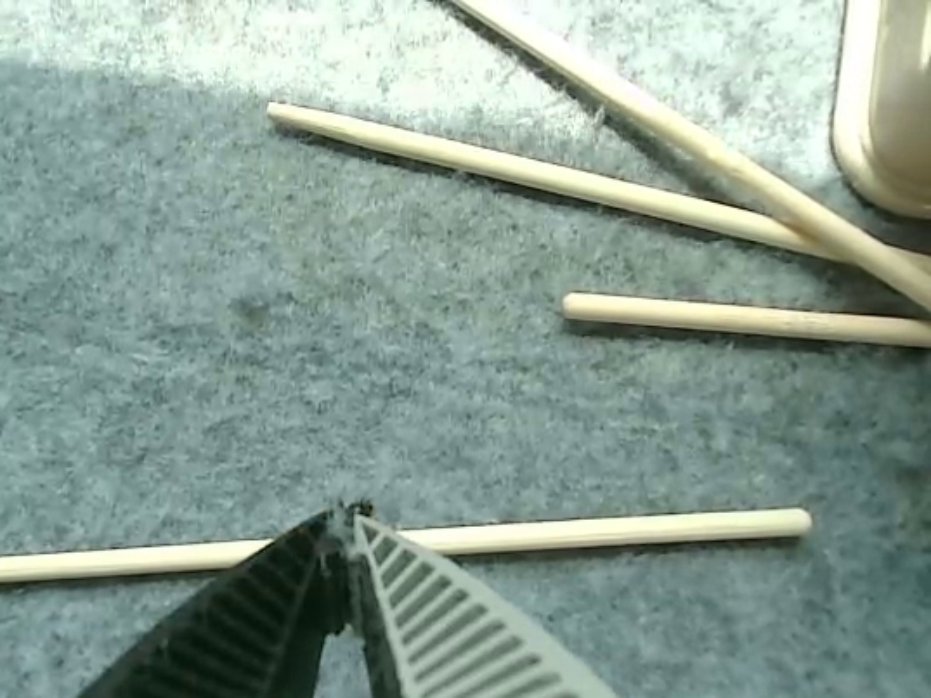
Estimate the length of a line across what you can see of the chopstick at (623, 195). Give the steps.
Physical size ~ 12.5 cm
Edges: (268, 110), (819, 242)
Size in pixels = sqrt((819 - 268)**2 + (242 - 110)**2) = 567 px
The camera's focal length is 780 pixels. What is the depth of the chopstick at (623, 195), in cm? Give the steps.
Distance = focal length * physical size / size in pixels = 780 * 12.5 / 567 = 17.2 cm
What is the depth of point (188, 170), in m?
0.18
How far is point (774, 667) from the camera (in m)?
0.16
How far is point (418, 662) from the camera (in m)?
0.09
